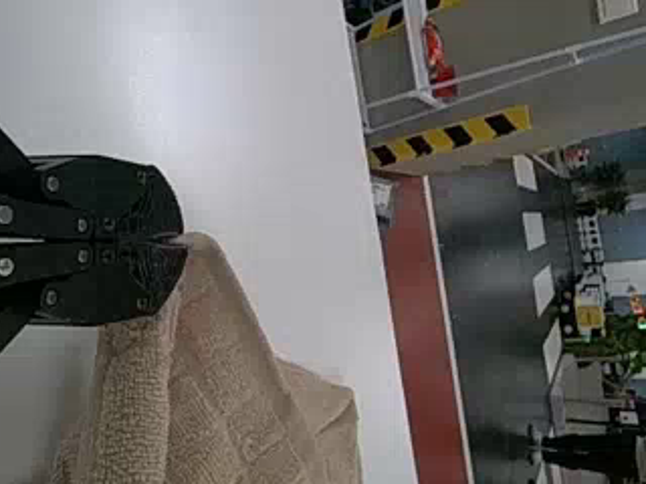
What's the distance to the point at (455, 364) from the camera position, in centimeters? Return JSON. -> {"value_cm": 298.7}
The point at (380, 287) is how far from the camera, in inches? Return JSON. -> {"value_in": 19.3}
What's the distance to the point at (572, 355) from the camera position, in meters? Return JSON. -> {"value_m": 7.384}
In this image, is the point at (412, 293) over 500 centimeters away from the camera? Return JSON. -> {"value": false}
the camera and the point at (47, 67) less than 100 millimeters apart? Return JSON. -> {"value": false}
